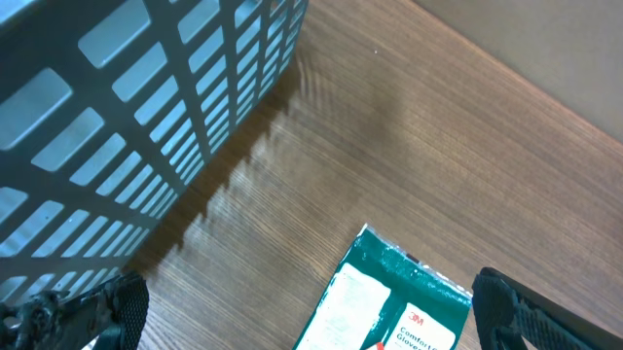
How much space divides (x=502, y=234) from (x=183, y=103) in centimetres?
35.8

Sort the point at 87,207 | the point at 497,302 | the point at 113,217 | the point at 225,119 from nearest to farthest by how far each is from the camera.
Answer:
the point at 497,302, the point at 87,207, the point at 113,217, the point at 225,119

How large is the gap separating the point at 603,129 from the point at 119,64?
0.559 metres

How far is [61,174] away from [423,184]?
331mm

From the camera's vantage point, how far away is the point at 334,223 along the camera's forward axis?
336 mm

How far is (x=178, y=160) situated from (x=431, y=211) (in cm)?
26.9

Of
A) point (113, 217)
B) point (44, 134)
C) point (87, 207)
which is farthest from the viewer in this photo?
point (113, 217)

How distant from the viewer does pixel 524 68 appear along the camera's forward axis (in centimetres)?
42.9

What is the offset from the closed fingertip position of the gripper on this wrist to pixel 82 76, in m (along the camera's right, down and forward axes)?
(-0.076, -0.067, 0.010)

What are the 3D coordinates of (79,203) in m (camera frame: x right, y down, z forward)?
(-0.108, 0.013, 0.145)

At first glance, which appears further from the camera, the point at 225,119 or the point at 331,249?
the point at 331,249

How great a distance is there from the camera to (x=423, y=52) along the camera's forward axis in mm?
427

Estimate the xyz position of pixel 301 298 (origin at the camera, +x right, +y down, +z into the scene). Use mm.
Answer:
(-11, 120, 308)

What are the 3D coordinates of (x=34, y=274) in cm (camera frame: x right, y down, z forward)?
(-13.1, 4.7, 14.7)

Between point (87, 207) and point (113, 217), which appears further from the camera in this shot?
point (113, 217)

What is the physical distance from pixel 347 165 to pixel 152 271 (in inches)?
8.85

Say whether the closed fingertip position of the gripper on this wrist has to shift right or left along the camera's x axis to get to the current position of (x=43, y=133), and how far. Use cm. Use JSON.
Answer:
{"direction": "left", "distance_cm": 8.9}

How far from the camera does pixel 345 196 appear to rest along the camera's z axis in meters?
0.347

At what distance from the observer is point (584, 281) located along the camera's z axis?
353 mm

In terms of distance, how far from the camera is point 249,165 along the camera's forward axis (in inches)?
13.50

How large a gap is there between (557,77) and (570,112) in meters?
0.056

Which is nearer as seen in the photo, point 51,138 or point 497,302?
point 497,302

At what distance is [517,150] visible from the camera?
39.7 centimetres

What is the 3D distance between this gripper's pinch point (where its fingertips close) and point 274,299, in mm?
229

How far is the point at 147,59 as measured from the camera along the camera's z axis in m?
0.130

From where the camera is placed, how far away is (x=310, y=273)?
1.038ft

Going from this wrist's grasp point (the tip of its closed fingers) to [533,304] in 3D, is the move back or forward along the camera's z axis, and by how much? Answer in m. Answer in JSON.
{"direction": "back", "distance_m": 0.024}
